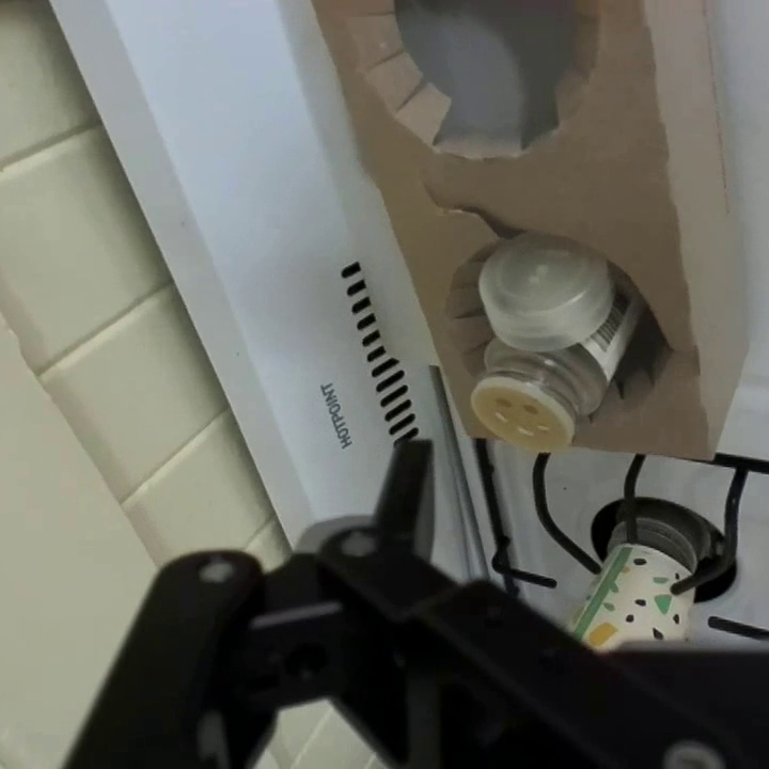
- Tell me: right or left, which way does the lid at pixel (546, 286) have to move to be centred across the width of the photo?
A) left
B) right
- A
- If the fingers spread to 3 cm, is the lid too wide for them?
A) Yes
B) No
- A
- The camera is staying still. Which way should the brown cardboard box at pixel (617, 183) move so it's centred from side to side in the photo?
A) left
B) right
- A
